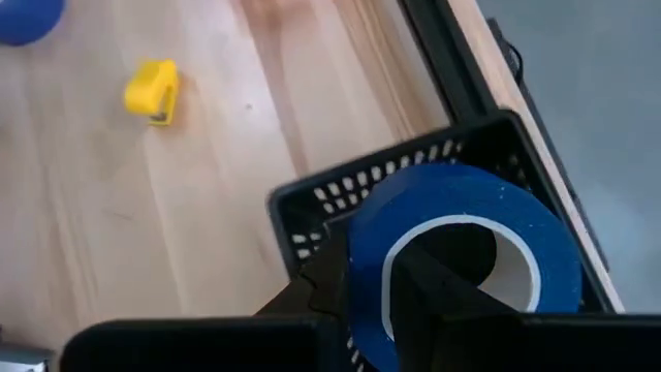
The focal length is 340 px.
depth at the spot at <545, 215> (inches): 4
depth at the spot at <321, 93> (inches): 8
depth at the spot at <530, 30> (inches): 37
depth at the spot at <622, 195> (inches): 33
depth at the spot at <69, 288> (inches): 8
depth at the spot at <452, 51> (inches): 7
